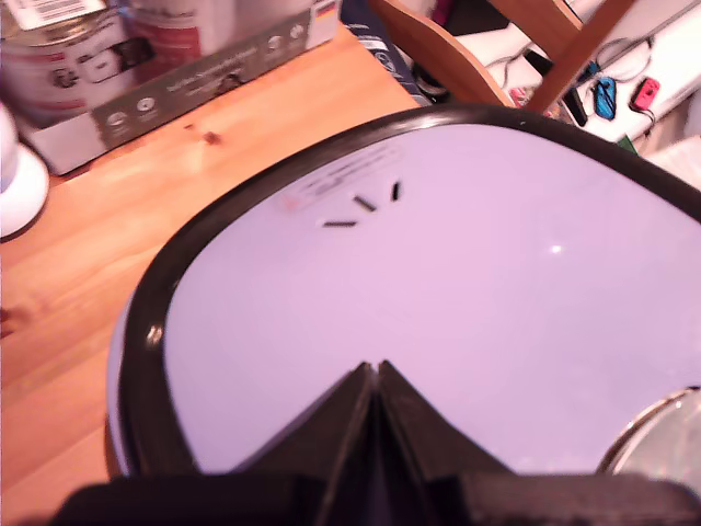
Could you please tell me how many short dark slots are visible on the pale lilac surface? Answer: Three dark slots
Measure the carton at <188, 83> to point <154, 159>, straight line. Measure in cm. Leave out the unit. Answer: 7.5
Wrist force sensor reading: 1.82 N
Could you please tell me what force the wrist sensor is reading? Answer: The wrist force sensor is reading 1.82 N.
How far off is the carton at <188, 83> from whoever took this picture, in cm? Leave out the unit. Answer: 45.0
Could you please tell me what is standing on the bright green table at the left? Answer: The table is actually light brown wood rather than green, and a box, some cans and a white object are on its left side.
Tell me how far it is between point <195, 204> and point <75, 321>. Measure in cm. Leave out the unit. Answer: 13.4
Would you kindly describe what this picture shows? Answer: A large, pale lilac, rounded object with a black rim sits on a wooden table, with cans and a box at the upper left, part of a wooden chair behind it, and the dark gripper at the bottom.
